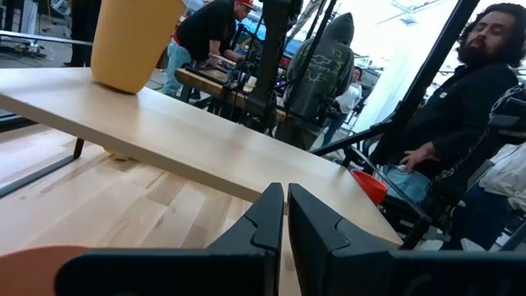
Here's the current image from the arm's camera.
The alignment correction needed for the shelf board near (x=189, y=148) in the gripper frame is 84 mm left and 31 mm down.
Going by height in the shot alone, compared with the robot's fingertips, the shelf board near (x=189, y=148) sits higher.
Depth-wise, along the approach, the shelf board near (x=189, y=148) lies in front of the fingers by 146 mm.
